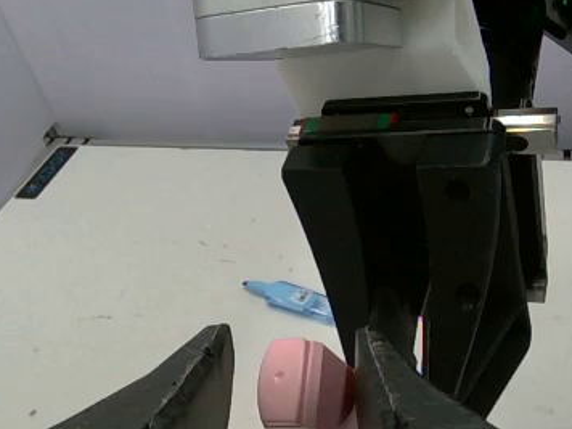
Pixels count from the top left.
fingertip-to-pink highlighter distance	0.6 in
